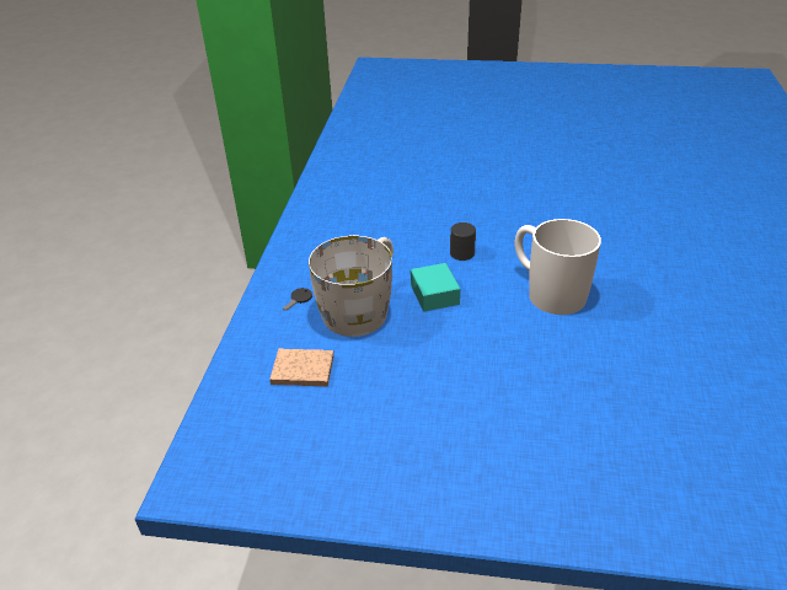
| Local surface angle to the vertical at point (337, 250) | 2 deg |
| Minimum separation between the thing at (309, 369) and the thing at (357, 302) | 3.2 cm |
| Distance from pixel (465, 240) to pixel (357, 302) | 20.4 cm |
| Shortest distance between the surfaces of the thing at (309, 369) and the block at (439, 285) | 12.7 cm |
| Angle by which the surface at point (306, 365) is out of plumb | 90 deg |
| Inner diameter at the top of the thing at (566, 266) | 7.3 cm |
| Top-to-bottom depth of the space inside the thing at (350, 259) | 8.1 cm |
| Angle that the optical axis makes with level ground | 39 deg |
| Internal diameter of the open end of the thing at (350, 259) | 9.3 cm |
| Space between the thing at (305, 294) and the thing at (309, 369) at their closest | 7.7 cm |
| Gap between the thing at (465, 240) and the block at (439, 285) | 4.3 cm |
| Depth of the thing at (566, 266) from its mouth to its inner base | 8.6 cm |
